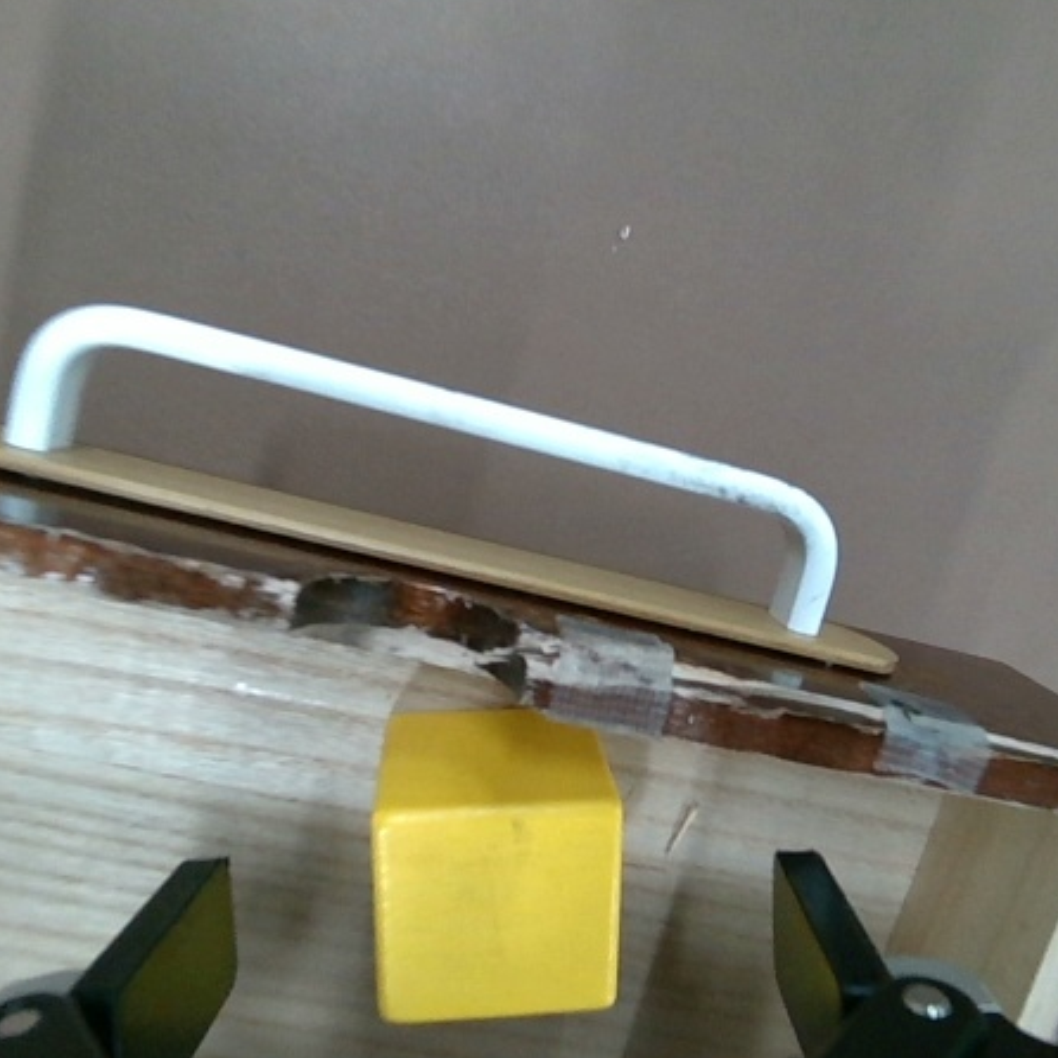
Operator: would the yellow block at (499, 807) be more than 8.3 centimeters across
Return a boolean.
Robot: false
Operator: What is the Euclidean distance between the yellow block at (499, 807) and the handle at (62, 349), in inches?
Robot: 4.6 inches
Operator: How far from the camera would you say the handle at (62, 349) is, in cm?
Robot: 16.6 centimeters
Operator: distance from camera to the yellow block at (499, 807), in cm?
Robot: 17.6 centimeters
